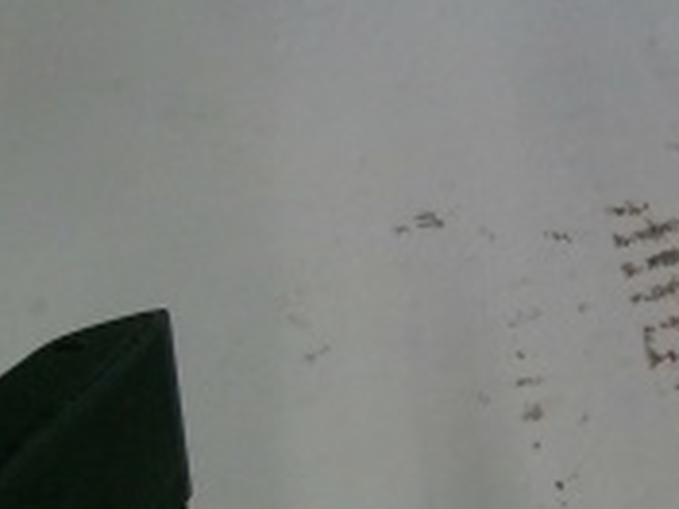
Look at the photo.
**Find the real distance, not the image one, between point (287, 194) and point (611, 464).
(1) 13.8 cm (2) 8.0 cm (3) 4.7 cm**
1

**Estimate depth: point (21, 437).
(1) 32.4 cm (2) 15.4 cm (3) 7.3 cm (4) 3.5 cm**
3

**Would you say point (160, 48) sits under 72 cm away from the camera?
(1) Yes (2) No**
1

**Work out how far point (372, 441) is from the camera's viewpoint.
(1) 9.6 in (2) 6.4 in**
1

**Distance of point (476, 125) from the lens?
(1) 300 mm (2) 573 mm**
1

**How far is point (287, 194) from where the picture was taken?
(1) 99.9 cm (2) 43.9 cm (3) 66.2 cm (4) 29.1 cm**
4

